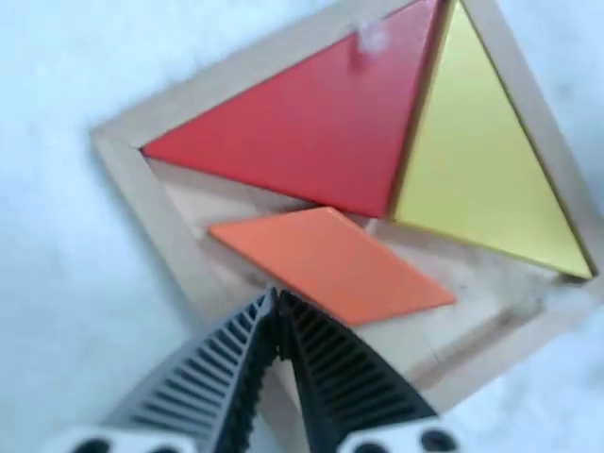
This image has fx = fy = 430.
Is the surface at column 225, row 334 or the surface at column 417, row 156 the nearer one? The surface at column 225, row 334.
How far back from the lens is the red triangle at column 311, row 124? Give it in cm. 11.9 centimetres.
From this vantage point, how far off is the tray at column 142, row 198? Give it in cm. 11.3 centimetres.
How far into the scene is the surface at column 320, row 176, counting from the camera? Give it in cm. 12.0 centimetres.
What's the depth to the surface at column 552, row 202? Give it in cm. 13.1 centimetres.
